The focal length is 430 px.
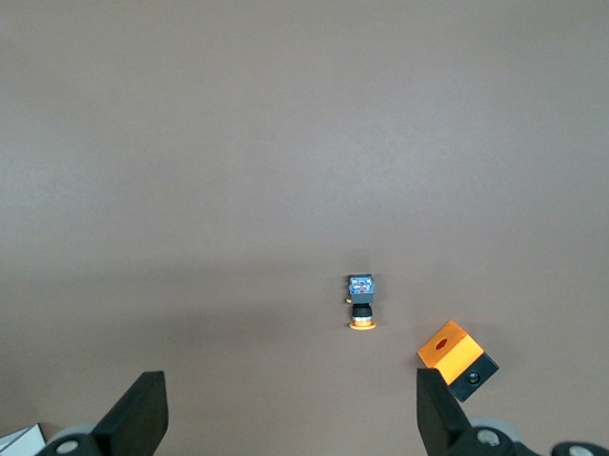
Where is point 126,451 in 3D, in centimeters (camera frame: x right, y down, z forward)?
(-5.0, 6.3, 12.1)

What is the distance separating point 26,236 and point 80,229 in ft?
0.27

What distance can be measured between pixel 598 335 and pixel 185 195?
66.1 centimetres

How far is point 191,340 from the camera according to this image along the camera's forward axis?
0.65m

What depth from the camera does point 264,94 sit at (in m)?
0.63

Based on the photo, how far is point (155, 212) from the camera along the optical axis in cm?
64.2

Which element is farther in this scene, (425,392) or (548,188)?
(548,188)

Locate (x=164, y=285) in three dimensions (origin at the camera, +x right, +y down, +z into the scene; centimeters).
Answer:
(-21.0, 8.7, 64.8)

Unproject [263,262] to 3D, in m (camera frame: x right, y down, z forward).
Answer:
(-0.060, 0.052, 0.642)

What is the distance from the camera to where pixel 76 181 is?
0.64 meters

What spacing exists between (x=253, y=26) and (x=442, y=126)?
313 millimetres

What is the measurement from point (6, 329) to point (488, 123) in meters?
0.79

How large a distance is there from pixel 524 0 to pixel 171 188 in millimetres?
592

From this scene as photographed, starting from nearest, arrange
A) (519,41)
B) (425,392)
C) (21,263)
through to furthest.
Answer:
(425,392)
(519,41)
(21,263)

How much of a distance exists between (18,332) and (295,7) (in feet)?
2.10

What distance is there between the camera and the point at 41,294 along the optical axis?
654mm

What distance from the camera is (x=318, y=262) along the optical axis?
0.64 meters

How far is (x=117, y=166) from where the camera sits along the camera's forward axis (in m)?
0.64

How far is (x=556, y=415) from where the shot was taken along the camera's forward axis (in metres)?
0.64

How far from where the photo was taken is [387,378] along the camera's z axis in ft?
2.12

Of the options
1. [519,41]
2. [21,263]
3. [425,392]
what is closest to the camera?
[425,392]

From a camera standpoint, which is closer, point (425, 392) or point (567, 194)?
point (425, 392)

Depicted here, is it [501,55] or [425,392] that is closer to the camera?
[425,392]
